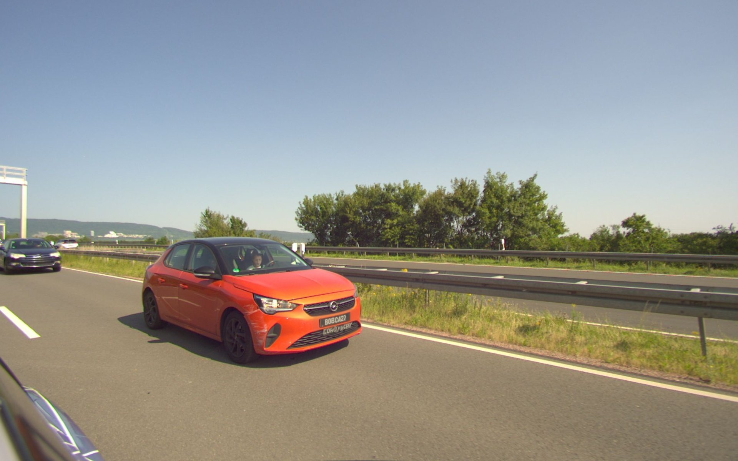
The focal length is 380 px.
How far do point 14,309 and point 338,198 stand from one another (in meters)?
27.7

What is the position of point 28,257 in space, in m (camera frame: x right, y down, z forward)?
(-15.16, 1.27, 17.37)

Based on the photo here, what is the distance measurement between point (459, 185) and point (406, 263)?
28.8 ft

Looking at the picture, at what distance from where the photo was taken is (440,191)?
2889 centimetres

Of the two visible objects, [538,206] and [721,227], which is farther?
[538,206]

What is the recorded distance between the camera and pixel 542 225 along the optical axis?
76.8 ft

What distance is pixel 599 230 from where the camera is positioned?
21.4 meters

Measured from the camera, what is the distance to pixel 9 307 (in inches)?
323

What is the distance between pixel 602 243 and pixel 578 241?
59.6 inches

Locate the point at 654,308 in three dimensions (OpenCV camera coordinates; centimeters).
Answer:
(363, 97, 478)

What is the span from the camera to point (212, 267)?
20.4 ft

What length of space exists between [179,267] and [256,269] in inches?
57.7

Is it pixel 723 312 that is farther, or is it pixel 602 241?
pixel 602 241

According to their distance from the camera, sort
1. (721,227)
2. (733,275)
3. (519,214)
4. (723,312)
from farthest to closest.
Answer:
(519,214) > (721,227) > (733,275) > (723,312)

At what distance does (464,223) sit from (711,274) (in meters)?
13.4

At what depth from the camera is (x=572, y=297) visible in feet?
17.8

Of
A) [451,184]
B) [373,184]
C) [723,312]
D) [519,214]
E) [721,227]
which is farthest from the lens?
[373,184]

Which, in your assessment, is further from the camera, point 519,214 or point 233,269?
point 519,214

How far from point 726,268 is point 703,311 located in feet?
56.1

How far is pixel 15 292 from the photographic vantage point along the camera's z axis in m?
10.7

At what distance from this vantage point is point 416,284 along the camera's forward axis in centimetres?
711

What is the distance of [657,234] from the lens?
19.3 meters

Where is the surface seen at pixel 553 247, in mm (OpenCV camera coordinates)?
(10716, 1001, 21616)
